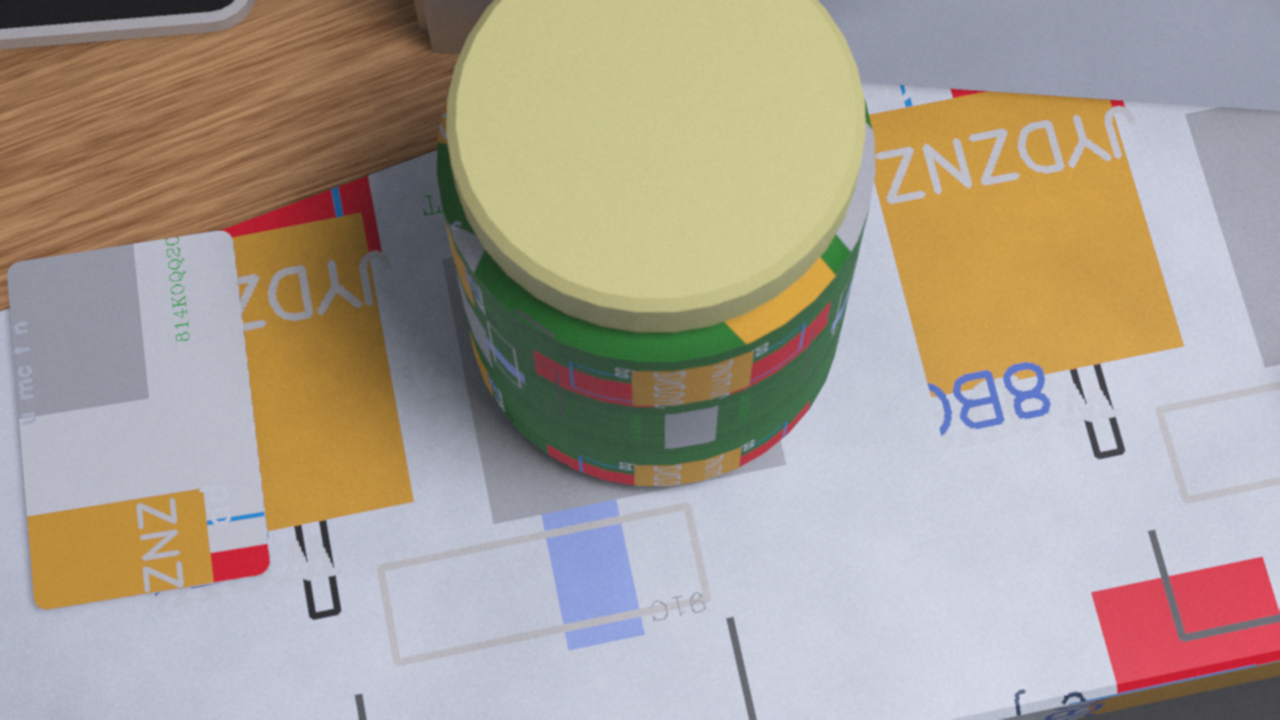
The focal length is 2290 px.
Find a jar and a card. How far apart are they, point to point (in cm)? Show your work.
Jar: at (655, 223), depth: about 43.1 cm
Card: at (136, 421), depth: about 53.5 cm
Difference across the image: about 12.7 cm
Depth difference = 53.5 - 43.1 = 10.4 cm
Straight-line distance = sqrt(difference across the image^2 + depth difference^2) = sqrt(12.7^2 + 10.4^2) = 16.4 cm
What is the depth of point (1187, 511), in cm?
52.9
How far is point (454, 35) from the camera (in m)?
0.557
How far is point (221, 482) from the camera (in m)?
0.530
